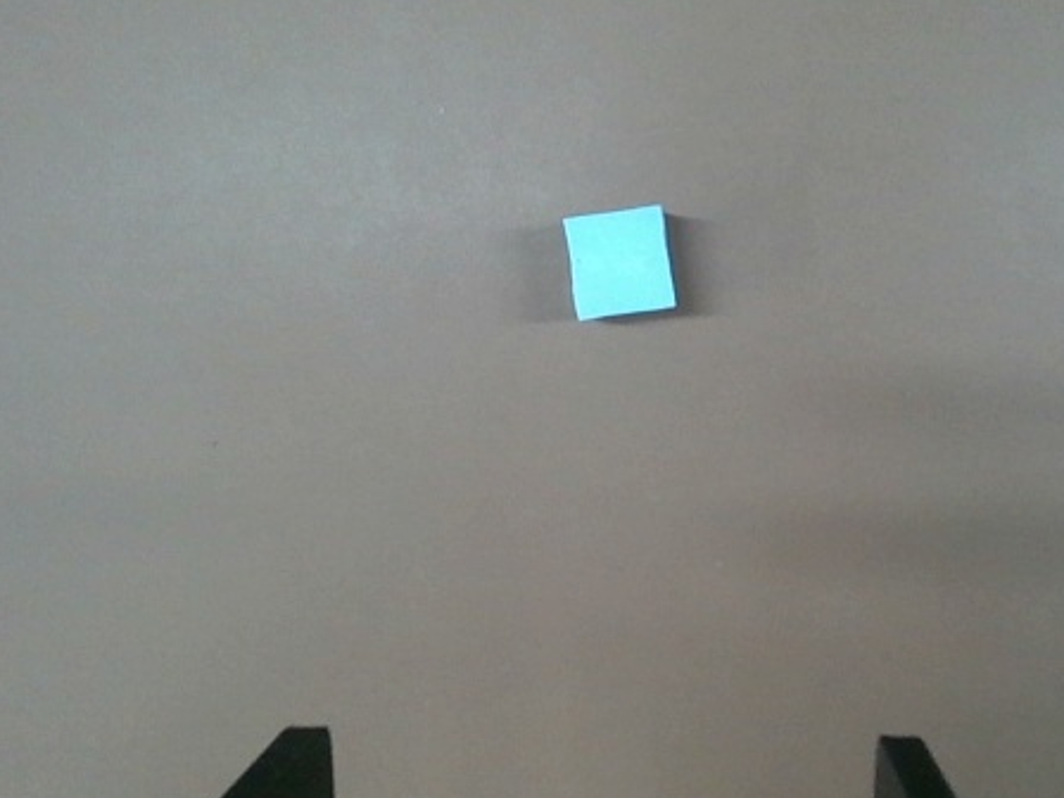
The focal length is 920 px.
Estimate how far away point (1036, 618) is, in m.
0.64
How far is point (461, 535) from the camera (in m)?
0.64
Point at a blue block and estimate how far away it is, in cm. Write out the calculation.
Location: (621, 262)
Opposite edges: (613, 212), (626, 311)
Size in the image = √((626 - 613)² + (311 - 212)²) = 100 px
True size ≈ 5.8 cm
Depth = focal length × true size / size in the image = 920 × 5.8 / 100 = 53.4 cm
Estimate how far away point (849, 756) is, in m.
0.66
